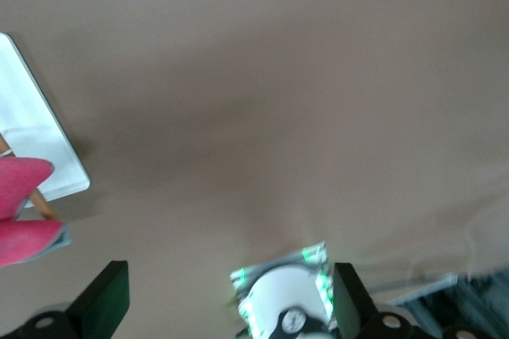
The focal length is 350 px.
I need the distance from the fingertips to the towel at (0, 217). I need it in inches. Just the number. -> 13.9
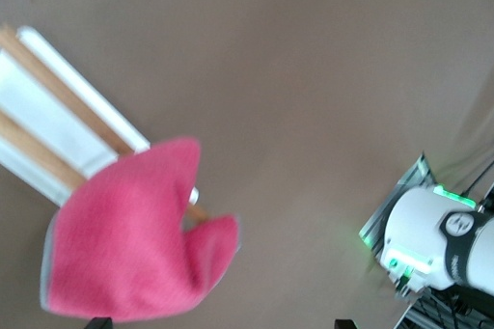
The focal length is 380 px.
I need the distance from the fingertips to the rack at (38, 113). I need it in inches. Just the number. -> 11.3
